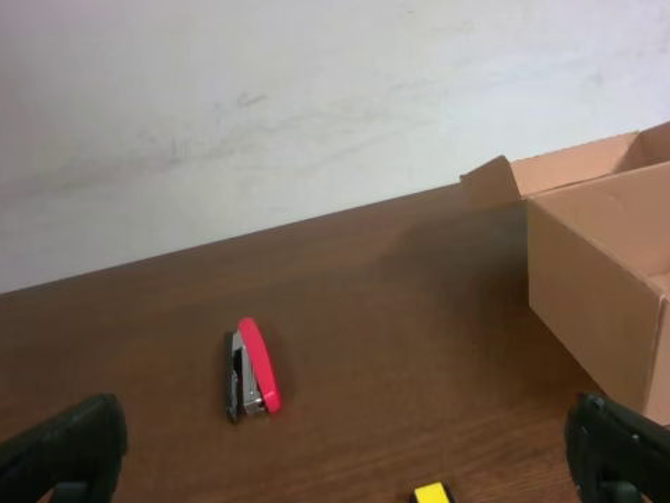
What's the distance from my viewpoint to the spot at pixel (236, 144)? [metres] Just the number.
0.588

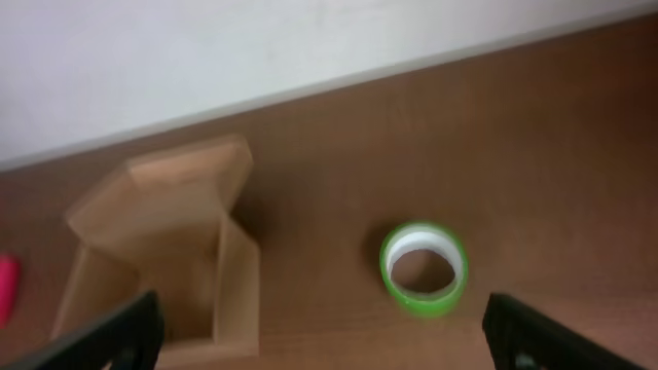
What's the distance from my viewpoint to the spot at pixel (180, 171)? [metres] Just the number.
0.500

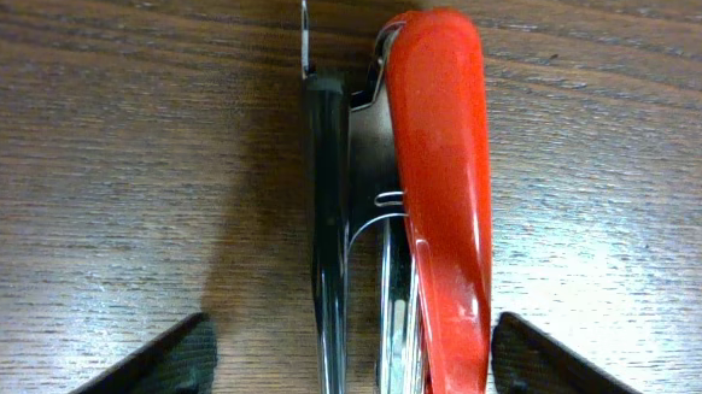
What's the distance from my viewpoint to the spot at pixel (268, 113)? [metres] Just the number.
0.080

